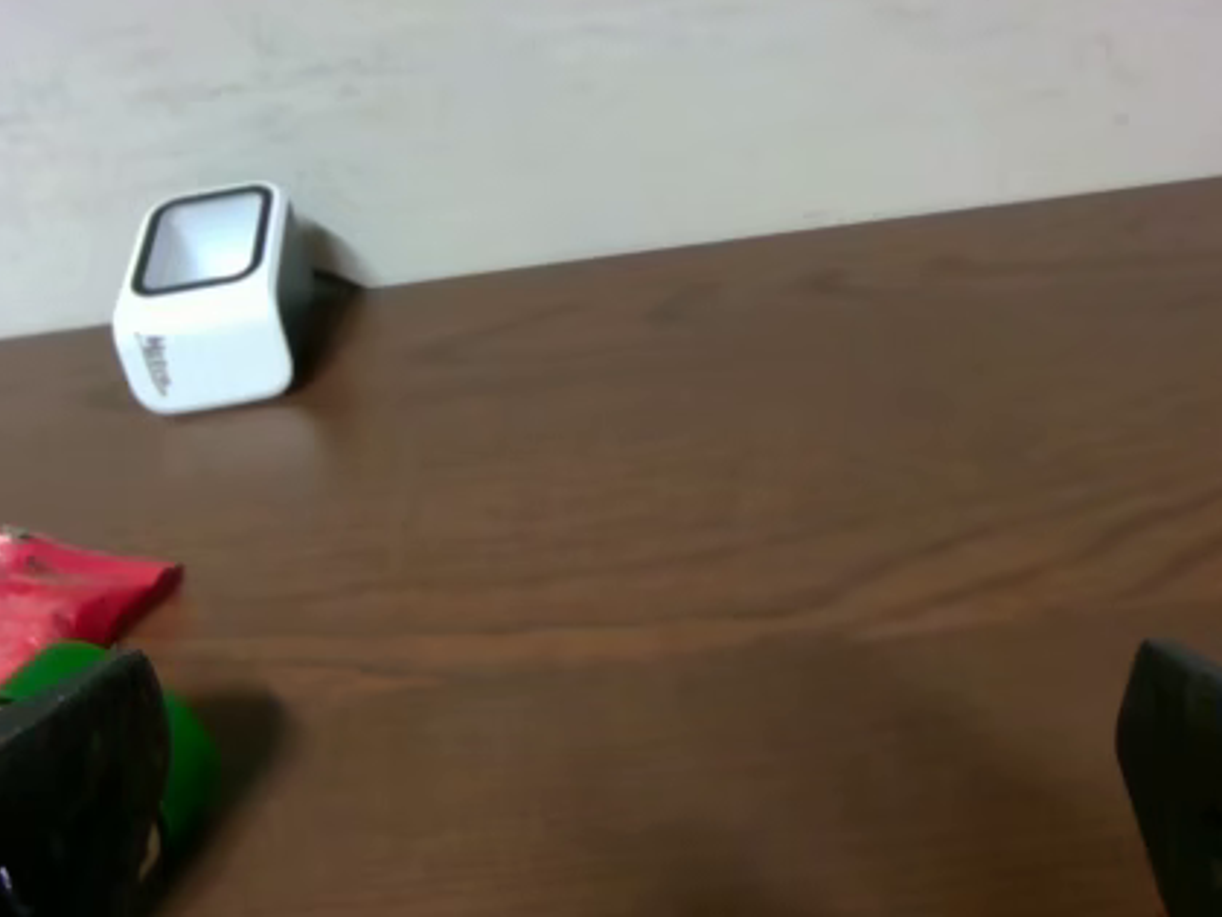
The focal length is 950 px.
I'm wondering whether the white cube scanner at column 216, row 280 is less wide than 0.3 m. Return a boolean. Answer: true
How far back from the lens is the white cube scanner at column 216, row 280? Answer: 0.493 m
